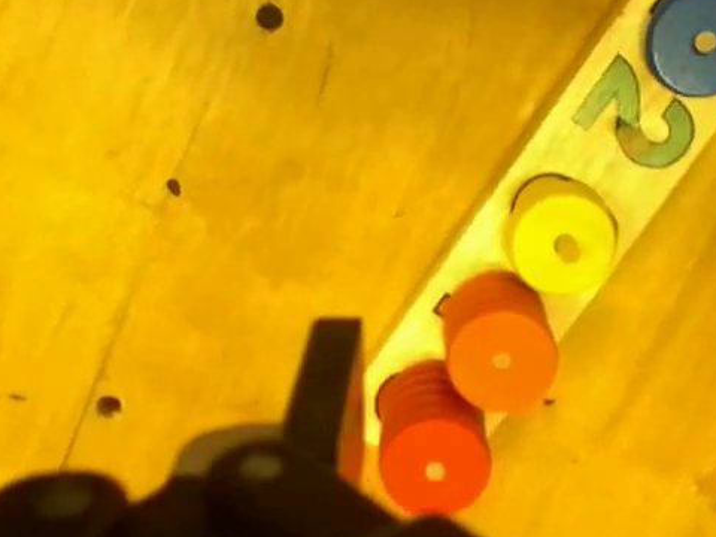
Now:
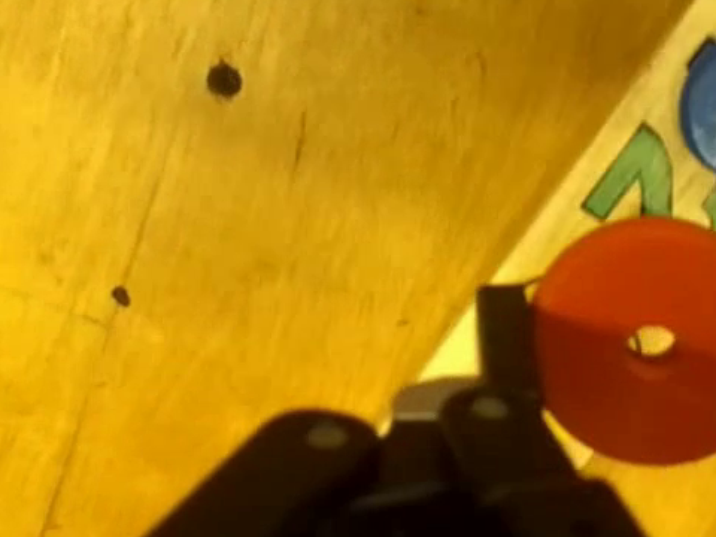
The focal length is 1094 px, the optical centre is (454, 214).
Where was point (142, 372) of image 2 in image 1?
[187, 250]
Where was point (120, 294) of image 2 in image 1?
[172, 185]
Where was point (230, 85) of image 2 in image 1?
[274, 21]
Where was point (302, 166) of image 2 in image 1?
[326, 88]
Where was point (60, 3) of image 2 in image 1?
out of view
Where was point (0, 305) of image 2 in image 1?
[73, 191]
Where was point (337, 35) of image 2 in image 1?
out of view
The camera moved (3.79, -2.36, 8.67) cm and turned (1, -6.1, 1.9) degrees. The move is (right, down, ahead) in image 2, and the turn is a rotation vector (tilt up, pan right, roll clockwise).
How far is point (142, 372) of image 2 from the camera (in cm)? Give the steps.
Same point in image 1: (187, 250)
Lens distortion: small
With the camera's turn undone = (187, 250) rotated by (-1, 6.1, -1.9) degrees = (309, 275)
Parallax in x = 309 - 142 = 167 px
Pixels from centre = 309 - 454 = -145 px
Depth = (focal length · move right - pixels from centre · move ahead) / parallax = (1094 · 3.79 - (-145) · 8.67) / 167 = (4146.26 - (-1257.15)) / 167 = 5403.41 / 167 = 32.4 cm
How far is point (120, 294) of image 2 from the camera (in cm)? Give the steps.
Same point in image 1: (172, 185)
Lens distortion: small
With the camera's turn undone = (172, 185) rotated by (-1, 6.1, -1.9) degrees = (293, 212)
Parallax in x = 293 - 120 = 173 px
Pixels from centre = 293 - 454 = -161 px
Depth = (focal length · move right - pixels from centre · move ahead) / parallax = (1094 · 3.79 - (-161) · 8.67) / 173 = (4146.26 - (-1395.87)) / 173 = 5542.13 / 173 = 32.0 cm
